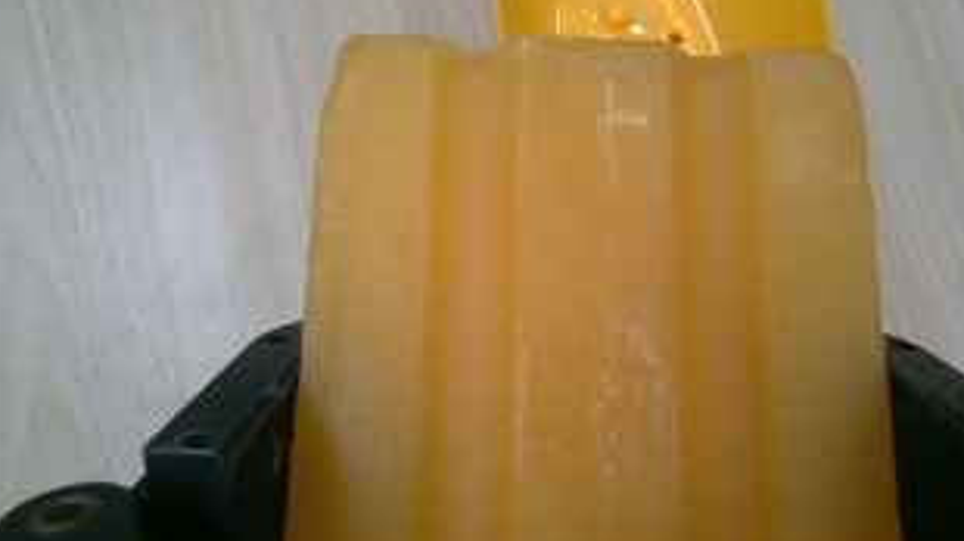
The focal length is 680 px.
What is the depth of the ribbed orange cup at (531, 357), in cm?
8.0
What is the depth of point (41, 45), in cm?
19.9
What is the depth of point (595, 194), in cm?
7.9
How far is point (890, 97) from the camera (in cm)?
21.4
